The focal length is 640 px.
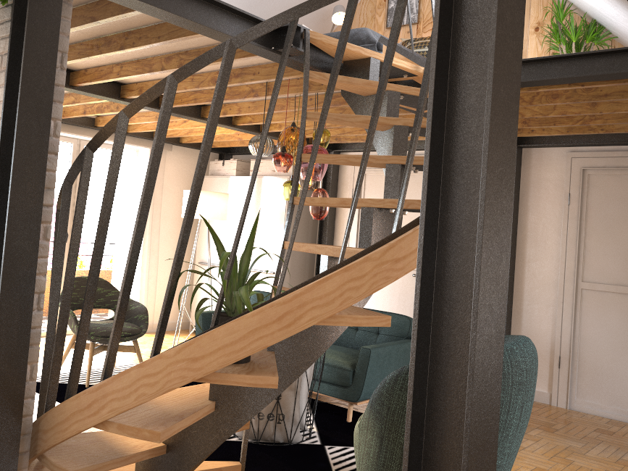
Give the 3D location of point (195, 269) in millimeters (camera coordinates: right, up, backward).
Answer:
(-1513, -426, -8234)

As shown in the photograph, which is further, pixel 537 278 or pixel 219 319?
pixel 537 278

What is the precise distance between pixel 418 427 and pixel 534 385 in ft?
6.64

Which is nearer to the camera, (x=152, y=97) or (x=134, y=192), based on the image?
(x=152, y=97)

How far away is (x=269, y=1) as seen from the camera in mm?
6804

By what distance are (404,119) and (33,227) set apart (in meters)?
1.85

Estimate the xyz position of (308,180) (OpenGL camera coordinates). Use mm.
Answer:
(-18, 200, -2302)

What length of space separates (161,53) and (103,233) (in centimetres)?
211

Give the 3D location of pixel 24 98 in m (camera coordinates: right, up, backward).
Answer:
(-1.10, 0.52, -2.43)

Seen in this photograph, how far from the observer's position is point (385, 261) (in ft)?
7.62

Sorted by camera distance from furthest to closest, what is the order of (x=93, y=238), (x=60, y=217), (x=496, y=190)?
(x=93, y=238)
(x=60, y=217)
(x=496, y=190)

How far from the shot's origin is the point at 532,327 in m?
6.00

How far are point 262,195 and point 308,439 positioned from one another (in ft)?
12.1

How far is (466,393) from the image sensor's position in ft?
3.96

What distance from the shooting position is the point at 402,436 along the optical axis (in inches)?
118

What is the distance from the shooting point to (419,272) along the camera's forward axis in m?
1.28

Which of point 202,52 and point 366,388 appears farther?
point 366,388

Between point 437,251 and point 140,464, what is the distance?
2.20 m

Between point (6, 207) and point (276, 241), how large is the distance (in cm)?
488

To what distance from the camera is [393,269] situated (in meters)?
2.34

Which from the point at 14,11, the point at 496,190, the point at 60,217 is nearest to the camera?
the point at 496,190

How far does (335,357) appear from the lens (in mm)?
4984

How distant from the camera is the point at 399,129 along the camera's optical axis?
10.9ft
